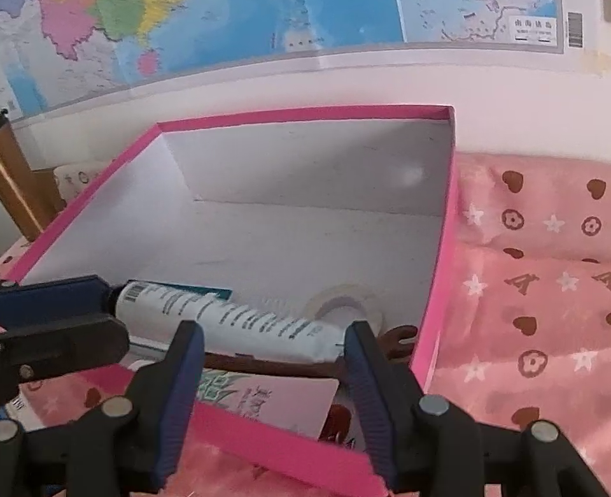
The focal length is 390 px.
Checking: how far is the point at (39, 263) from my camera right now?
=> 26.5 cm, roughly.
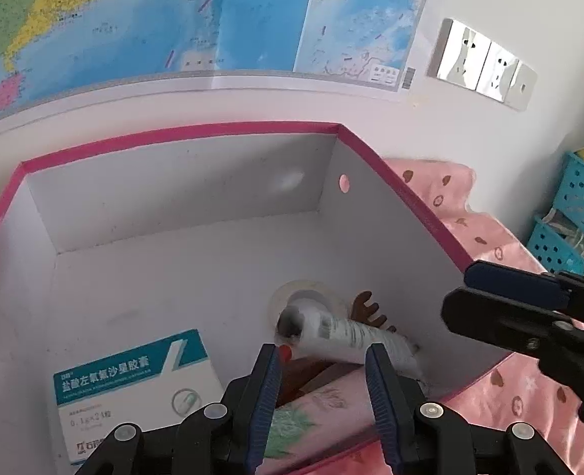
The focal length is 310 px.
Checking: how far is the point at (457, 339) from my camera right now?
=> 17.6 cm, roughly.
